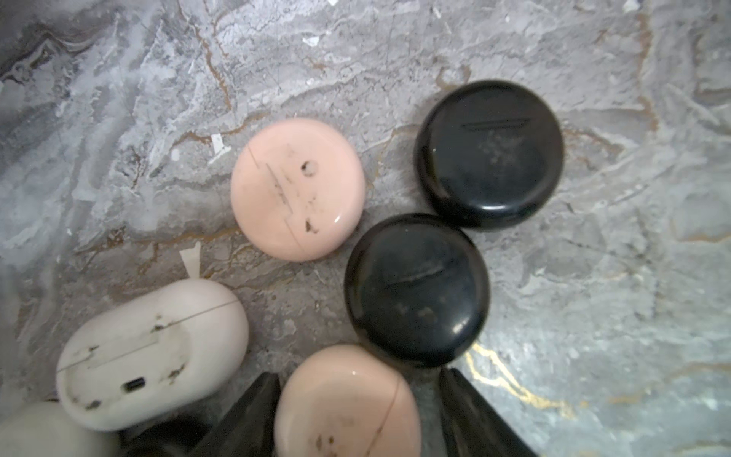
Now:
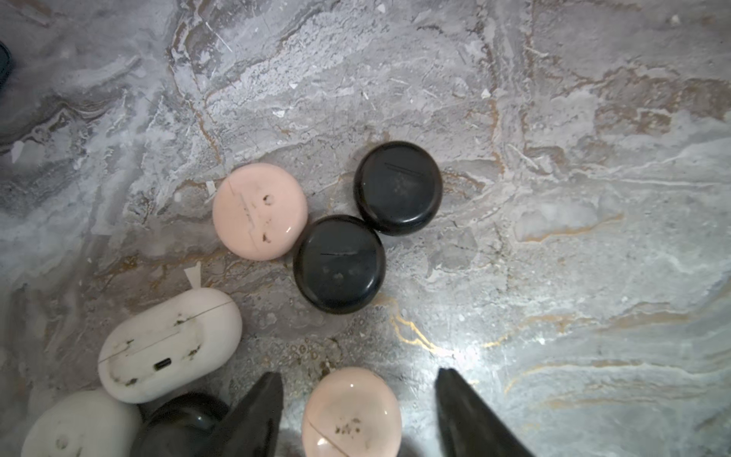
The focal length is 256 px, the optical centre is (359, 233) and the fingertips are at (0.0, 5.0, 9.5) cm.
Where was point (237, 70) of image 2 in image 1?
out of view
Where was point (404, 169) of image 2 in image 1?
[500, 126]
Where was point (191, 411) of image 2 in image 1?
[174, 453]
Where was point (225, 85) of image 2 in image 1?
[241, 3]
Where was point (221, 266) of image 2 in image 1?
[225, 249]
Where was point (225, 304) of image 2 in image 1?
[224, 306]
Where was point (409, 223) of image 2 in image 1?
[510, 213]
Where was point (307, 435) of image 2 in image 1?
out of view
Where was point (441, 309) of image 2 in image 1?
[541, 337]
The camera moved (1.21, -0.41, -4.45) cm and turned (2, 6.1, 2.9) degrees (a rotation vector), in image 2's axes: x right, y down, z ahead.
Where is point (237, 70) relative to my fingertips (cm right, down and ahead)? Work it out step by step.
Same point in image 1: out of view, so can't triangulate
Depth ≈ 15.5 cm
Right of the camera ≈ -7.4 cm
Down from the camera ≈ -9.3 cm
From the fingertips = (right, down, depth) - fingertips = (-7.4, -9.3, 15.5) - (0.0, 5.0, 9.5) = (-7.4, -14.3, 6.0) cm
Is that point where the fingertips would close? no
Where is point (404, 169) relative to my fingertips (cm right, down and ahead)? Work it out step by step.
Same point in image 1: (500, 126)
Lens distortion: small
Corrected for the turn = (500, 126) rotated by (-2, -6.1, -2.9) degrees = (460, 135)
Shift in x = 460 - 404 = 56 px
Pixels from centre = 460 - 359 = 101 px
Depth = (focal length · move right - pixels from centre · move ahead) / shift = (256 · 1.21 - 101 · (-4.45)) / 56 = (309.76 - (-449.45)) / 56 = 759.21 / 56 = 13.6 cm
Right of the camera ≈ 2.4 cm
Down from the camera ≈ -3.2 cm
From the fingertips = (right, down, depth) - fingertips = (2.4, -3.2, 13.6) - (0.0, 5.0, 9.5) = (2.4, -8.2, 4.1) cm
Is that point where the fingertips would close? no
